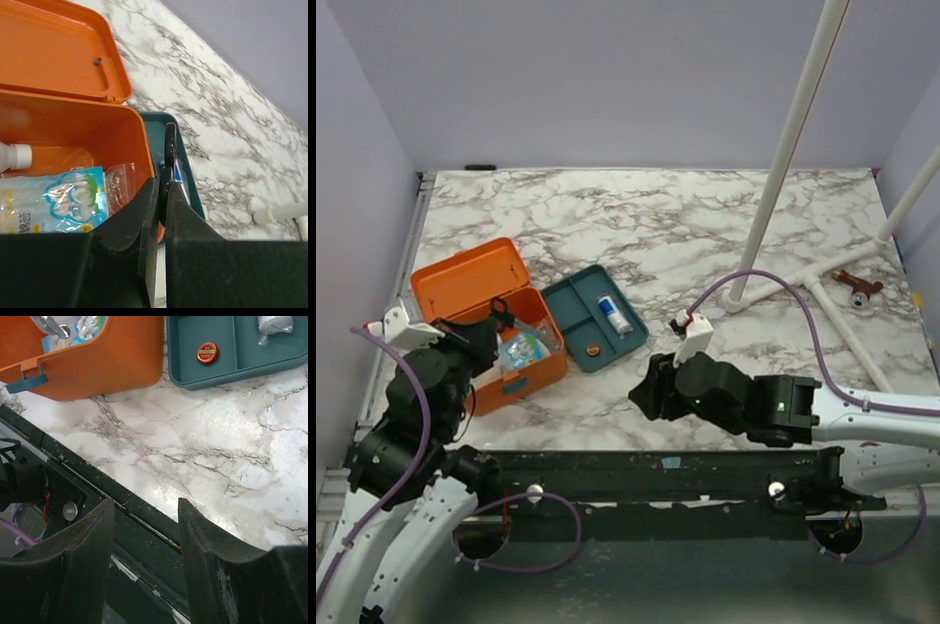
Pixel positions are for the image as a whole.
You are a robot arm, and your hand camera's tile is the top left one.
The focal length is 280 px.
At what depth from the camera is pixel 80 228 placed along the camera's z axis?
294 millimetres

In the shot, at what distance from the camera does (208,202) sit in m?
0.534

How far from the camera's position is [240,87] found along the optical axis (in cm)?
75.7

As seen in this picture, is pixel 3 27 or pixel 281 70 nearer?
pixel 3 27

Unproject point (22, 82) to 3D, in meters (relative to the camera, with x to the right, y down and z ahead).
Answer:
(-0.120, -0.065, 0.262)

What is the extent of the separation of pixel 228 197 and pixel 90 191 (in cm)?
34.6

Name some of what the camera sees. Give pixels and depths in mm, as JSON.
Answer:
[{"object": "blue-and-white sachet pack", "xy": [22, 204], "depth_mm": 284}]

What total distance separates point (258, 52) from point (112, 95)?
0.571 metres

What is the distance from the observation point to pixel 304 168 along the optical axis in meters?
0.849

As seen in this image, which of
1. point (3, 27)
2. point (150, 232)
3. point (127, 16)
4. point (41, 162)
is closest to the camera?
point (150, 232)

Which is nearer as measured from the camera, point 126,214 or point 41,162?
point 126,214

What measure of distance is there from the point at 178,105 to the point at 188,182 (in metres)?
0.173

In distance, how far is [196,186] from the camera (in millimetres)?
529

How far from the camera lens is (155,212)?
10.2 centimetres

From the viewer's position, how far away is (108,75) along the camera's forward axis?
354mm

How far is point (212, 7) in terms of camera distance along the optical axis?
65.2cm

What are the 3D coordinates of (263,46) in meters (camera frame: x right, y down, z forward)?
(0.287, -0.284, 0.708)

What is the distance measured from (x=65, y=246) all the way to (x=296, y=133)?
3.266 feet
